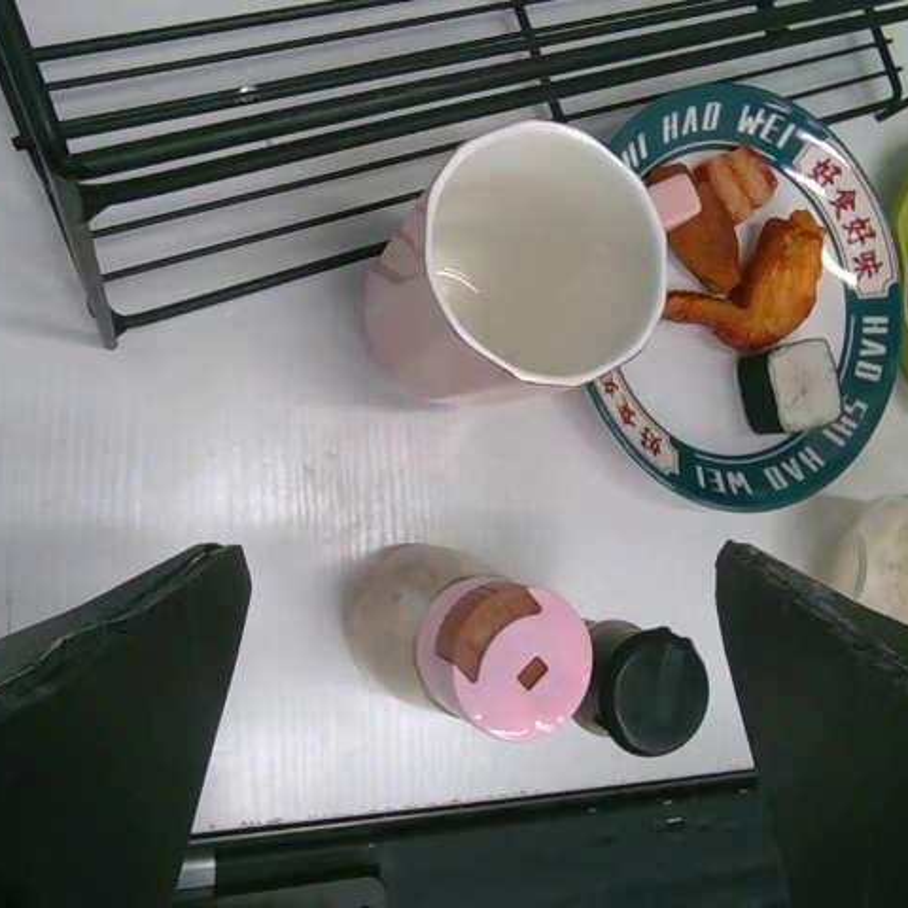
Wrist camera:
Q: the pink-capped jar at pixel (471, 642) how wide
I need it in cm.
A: Somewhere near 4.7 cm.
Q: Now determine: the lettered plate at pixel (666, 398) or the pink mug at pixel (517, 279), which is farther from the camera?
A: The lettered plate is the more distant one.
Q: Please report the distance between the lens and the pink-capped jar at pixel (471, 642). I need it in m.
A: I'd estimate 0.243 m.
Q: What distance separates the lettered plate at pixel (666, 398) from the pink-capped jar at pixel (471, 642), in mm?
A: The distance is about 191 mm.
